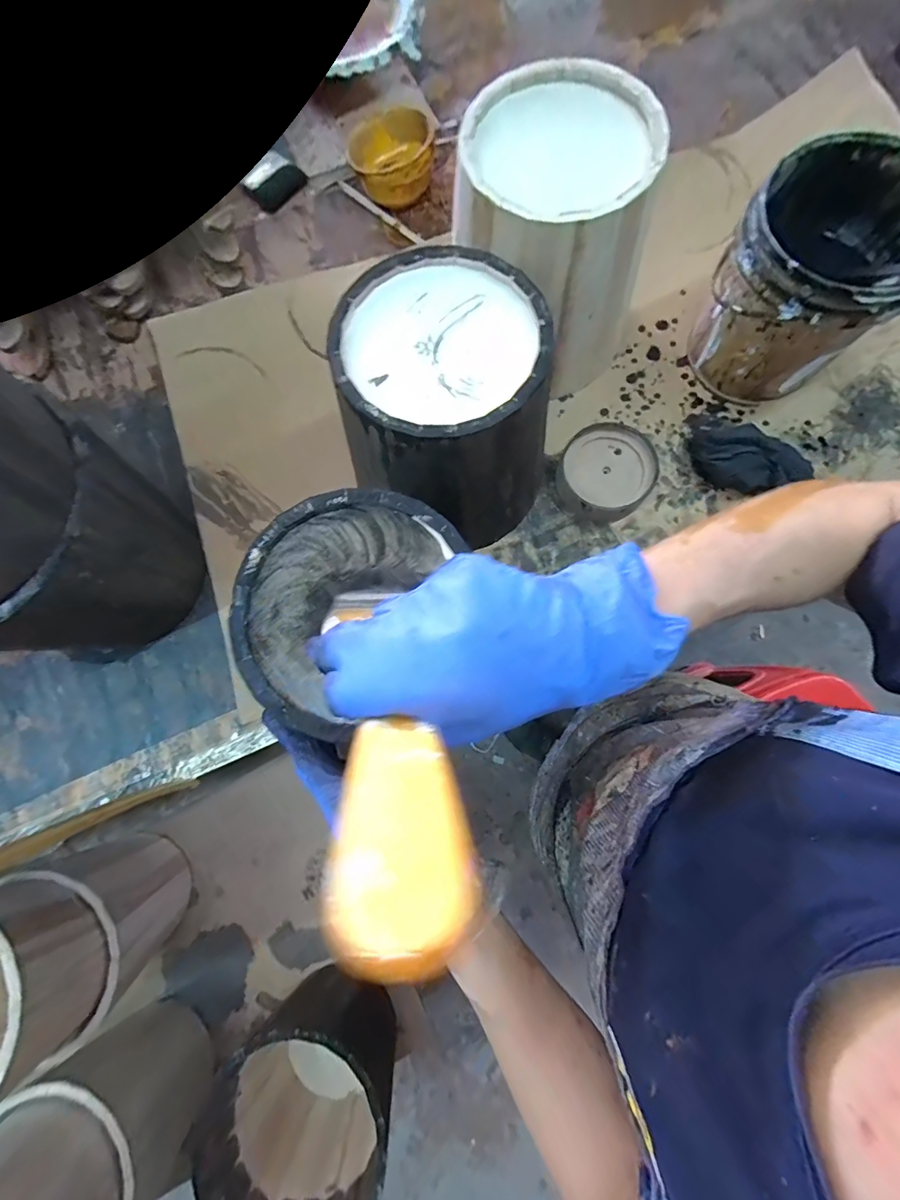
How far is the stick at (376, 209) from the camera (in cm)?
63.1
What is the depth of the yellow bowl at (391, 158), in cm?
60.9
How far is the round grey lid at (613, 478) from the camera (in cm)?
52.5
